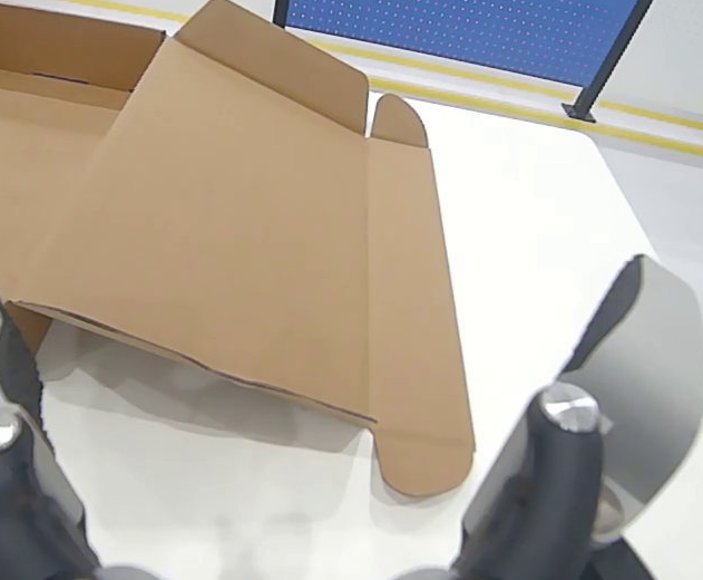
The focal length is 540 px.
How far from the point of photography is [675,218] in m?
2.065

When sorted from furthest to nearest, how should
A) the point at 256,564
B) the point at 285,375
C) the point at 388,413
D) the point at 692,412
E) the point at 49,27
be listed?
the point at 49,27 → the point at 388,413 → the point at 285,375 → the point at 256,564 → the point at 692,412

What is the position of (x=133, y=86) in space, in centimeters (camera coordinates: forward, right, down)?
(47.3, -20.4, -19.2)

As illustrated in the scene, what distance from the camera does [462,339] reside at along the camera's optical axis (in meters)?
0.387

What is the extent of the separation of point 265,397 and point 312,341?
0.044 metres

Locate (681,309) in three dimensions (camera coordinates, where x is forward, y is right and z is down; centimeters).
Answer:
(9.6, 5.6, 0.3)

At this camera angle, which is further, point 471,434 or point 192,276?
point 471,434

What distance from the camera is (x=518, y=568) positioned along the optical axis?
7.0cm

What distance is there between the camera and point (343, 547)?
10.85 inches

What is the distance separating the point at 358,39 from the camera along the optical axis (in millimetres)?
2380

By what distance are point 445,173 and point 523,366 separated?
8.29 inches

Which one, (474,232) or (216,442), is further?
(474,232)

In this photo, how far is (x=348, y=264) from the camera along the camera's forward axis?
1.261 ft

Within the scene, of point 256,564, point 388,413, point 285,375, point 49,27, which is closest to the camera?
point 256,564

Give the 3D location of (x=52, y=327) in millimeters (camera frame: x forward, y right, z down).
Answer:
(309, -182, 24)

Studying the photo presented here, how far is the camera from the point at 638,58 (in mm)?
2412

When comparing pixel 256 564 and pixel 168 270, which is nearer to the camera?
pixel 256 564

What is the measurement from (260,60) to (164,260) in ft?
0.835

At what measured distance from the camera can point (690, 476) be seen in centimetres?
35.9

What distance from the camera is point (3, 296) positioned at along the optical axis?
311 mm

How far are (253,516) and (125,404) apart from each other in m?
0.094

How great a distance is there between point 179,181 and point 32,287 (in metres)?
0.128

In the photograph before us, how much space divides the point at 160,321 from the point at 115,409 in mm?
64
